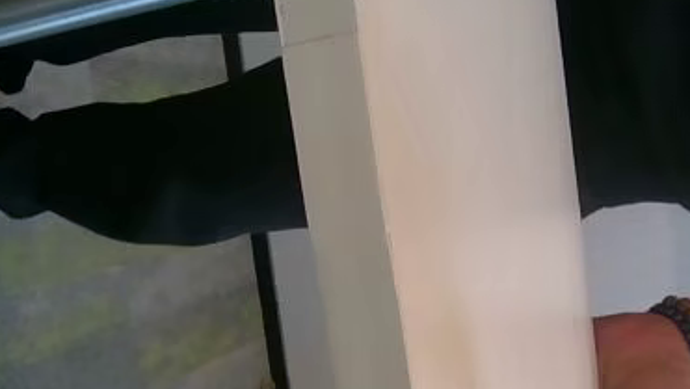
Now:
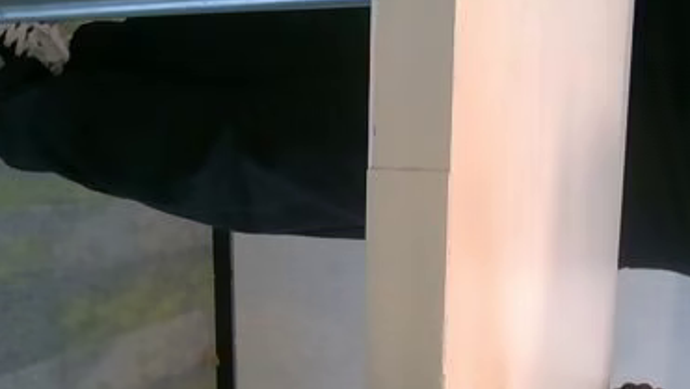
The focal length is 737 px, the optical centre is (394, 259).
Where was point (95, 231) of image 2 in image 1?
[160, 283]
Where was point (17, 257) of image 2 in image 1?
[102, 313]
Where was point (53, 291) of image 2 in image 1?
[132, 339]
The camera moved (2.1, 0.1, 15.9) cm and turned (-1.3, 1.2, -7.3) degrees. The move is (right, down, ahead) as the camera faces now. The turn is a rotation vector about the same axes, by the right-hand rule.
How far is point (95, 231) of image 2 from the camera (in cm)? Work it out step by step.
Same point in image 1: (160, 283)
Lens distortion: small
Without the rotation = (160, 283) rotated by (1.3, -1.2, 7.3) degrees = (143, 235)
Disparity in x = 143 - 95 = 48 px
Pixels from centre = 143 - 394 = -251 px
Depth = (focal length * move right - pixels from centre * move ahead) / disparity = (737 * 2.1 - (-251) * 15.9) / 48 = (1547.7 - (-3990.9)) / 48 = 5538.6 / 48 = 115.4 cm
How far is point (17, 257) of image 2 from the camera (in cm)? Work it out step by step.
Same point in image 1: (102, 313)
Lens distortion: small
Without the rotation = (102, 313) rotated by (1.3, -1.2, 7.3) degrees = (81, 258)
Disparity in x = 81 - 17 = 64 px
Pixels from centre = 81 - 394 = -313 px
Depth = (focal length * move right - pixels from centre * move ahead) / disparity = (737 * 2.1 - (-313) * 15.9) / 64 = (1547.7 - (-4976.7)) / 64 = 6524.4 / 64 = 101.9 cm
